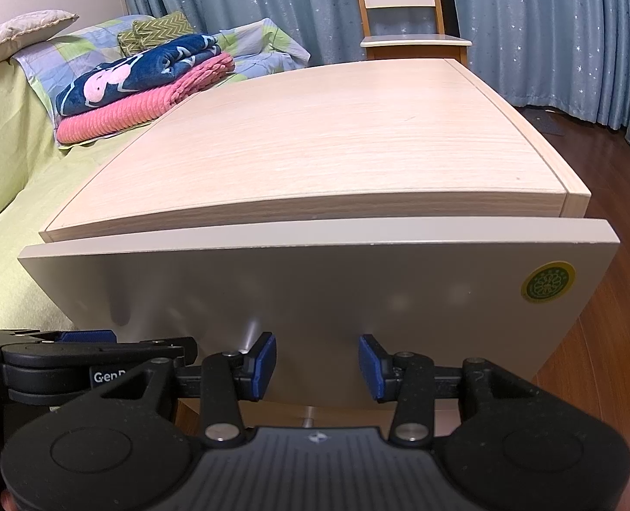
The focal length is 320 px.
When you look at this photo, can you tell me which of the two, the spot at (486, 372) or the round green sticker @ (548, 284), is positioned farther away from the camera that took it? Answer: The round green sticker @ (548, 284)
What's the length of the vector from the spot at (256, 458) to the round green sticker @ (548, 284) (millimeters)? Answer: 111 millimeters
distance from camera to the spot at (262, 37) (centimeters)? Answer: 116.0 centimeters
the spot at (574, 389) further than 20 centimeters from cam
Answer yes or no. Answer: Yes
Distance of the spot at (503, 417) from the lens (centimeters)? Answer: 5.3 centimeters
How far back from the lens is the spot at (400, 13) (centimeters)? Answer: 112.7 centimeters
